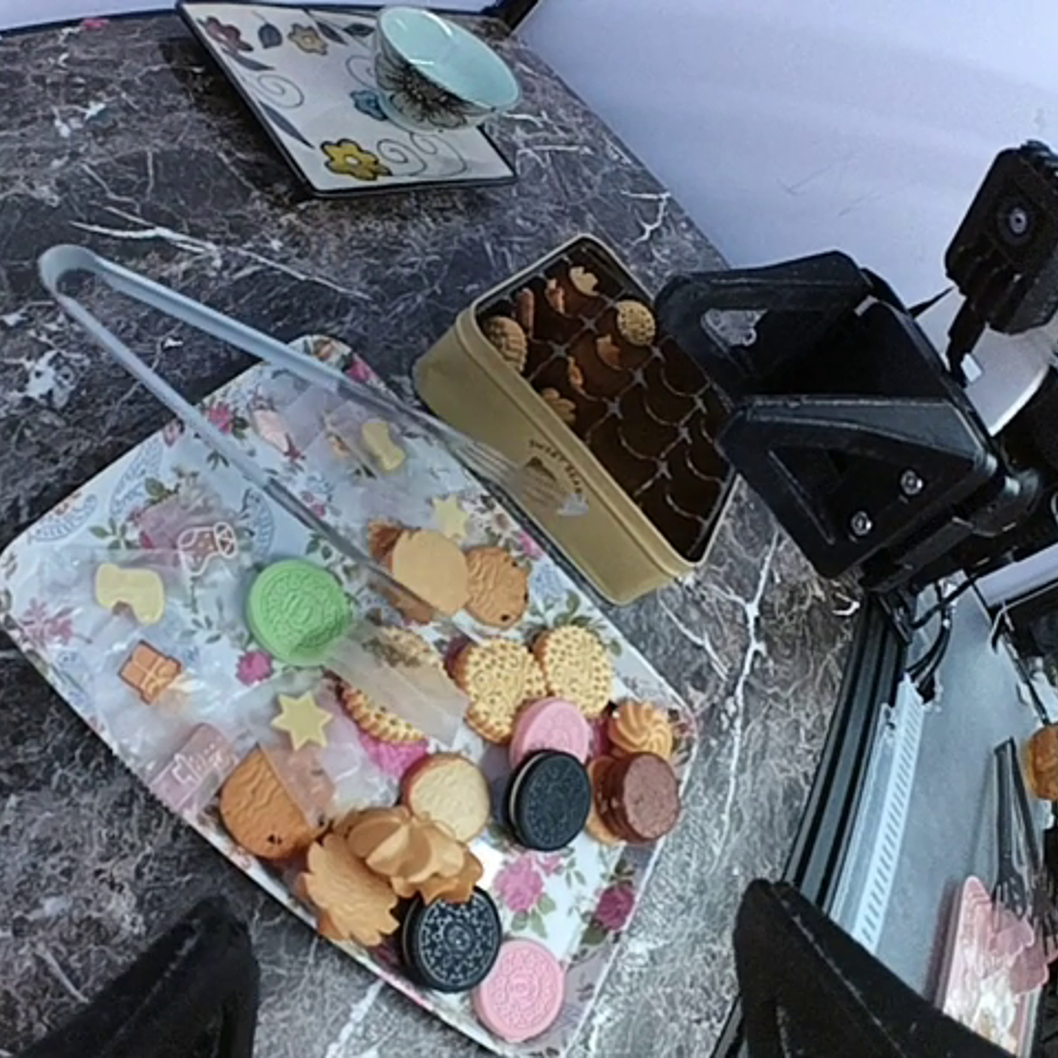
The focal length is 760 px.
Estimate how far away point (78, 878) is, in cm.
21.0
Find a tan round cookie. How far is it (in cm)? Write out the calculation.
Pixel: (571, 655)
Opposite edges: (560, 626), (596, 716)
Span in pixels = √((596 - 560)² + (716 - 626)²) = 97 px
Physical span ≈ 4.8 cm
Distance = focal length × physical span / span in pixels = 760 × 4.8 / 97 = 37.6 cm
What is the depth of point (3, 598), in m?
0.22
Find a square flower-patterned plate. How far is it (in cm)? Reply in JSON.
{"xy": [296, 60], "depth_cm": 45.9}
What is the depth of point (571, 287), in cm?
45.5
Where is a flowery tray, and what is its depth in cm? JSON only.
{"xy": [571, 898], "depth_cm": 31.7}
